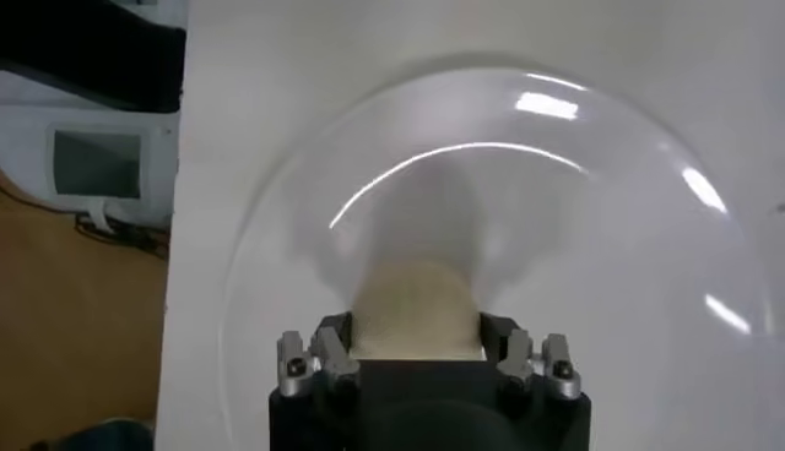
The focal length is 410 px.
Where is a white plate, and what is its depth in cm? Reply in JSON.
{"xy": [494, 170], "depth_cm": 25.7}
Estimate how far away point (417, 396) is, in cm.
14.7
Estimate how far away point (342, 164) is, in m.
0.246
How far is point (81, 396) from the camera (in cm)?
103.1
